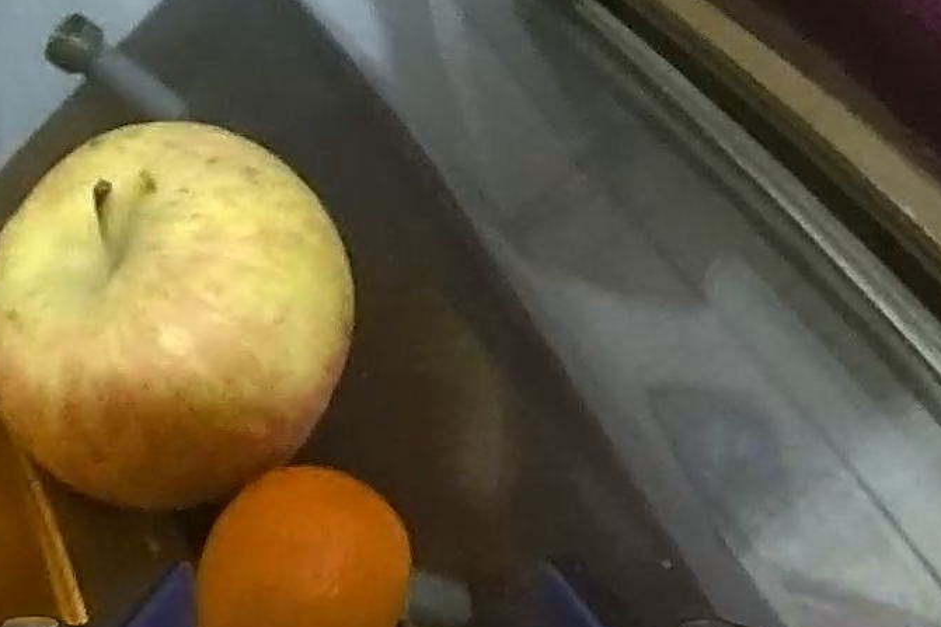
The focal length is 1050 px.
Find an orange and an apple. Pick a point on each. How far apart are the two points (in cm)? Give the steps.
Orange: pixel (307, 563), depth: about 17.3 cm
Apple: pixel (167, 298), depth: about 18.2 cm
Offset across the image: about 5.1 cm
Depth offset = 18.2 - 17.3 = 0.9 cm
Straight-line distance = sqrt(offset across the image^2 + depth offset^2) = sqrt(5.1^2 + 0.9^2) = 5.2 cm
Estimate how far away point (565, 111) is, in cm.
28.8
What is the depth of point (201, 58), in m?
0.39
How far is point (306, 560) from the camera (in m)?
0.17
